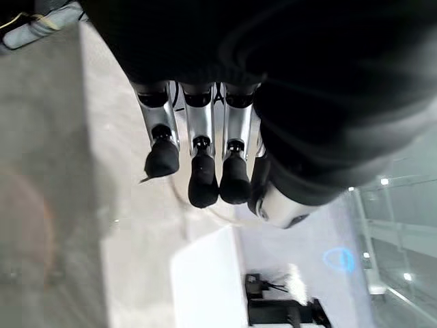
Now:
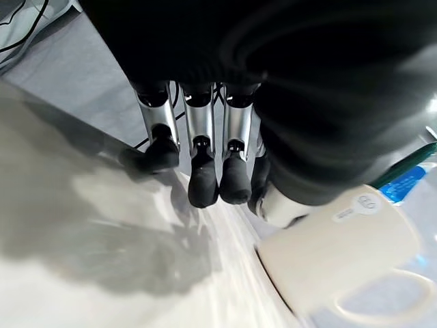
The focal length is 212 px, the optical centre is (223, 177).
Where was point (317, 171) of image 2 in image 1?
on the gripper
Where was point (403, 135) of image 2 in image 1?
on the gripper
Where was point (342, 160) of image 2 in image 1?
on the gripper
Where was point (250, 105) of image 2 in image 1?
on the gripper
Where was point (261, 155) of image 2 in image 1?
on the gripper
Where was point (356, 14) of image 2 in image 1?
on the gripper
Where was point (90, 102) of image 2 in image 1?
hidden
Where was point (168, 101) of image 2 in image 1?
on the gripper
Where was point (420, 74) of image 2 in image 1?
on the gripper
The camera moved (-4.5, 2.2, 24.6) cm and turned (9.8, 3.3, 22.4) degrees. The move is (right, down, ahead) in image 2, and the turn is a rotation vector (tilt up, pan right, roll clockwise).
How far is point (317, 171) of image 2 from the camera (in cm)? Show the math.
Same point in image 1: it moves with the camera, so can't triangulate
Estimated depth ≈ 7.2 cm
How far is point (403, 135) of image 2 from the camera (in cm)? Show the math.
Same point in image 1: it moves with the camera, so can't triangulate
Estimated depth ≈ 5.6 cm
